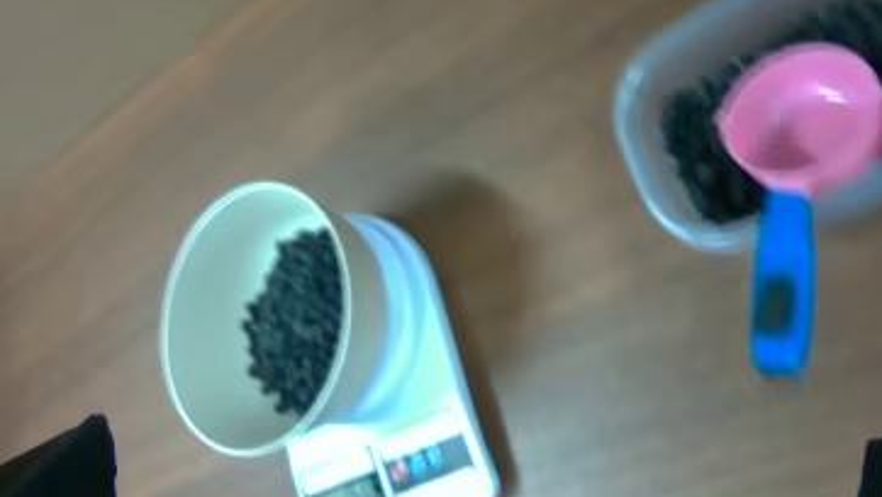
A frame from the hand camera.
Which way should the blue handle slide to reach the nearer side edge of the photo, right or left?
right
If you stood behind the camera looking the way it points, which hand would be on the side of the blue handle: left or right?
right
